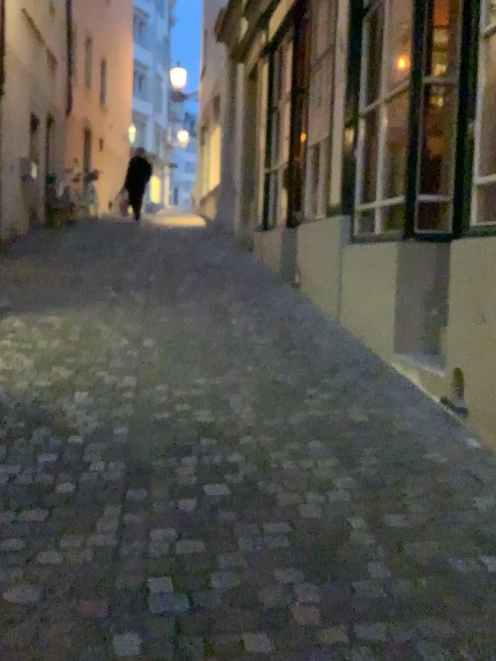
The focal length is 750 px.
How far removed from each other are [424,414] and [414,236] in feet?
5.07

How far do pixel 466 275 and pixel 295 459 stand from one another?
130cm

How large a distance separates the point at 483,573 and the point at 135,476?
133cm

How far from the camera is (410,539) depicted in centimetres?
256

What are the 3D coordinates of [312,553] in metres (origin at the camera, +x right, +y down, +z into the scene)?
(0.21, 0.72, 2.48)

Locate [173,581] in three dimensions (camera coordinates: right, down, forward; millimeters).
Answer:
(-222, 745, 2298)

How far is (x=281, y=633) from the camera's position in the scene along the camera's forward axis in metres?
2.07

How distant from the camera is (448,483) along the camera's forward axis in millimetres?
2989

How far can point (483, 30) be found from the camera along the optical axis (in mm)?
3628

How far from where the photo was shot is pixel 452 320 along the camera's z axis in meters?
3.83

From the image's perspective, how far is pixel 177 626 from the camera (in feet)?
6.89

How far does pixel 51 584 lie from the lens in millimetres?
2270

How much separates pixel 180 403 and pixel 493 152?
1.98 metres

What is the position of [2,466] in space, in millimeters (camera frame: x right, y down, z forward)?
(-979, 540, 3050)

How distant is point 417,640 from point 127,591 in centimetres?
82

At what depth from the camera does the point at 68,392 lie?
3.85 m

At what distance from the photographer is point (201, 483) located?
2960 mm
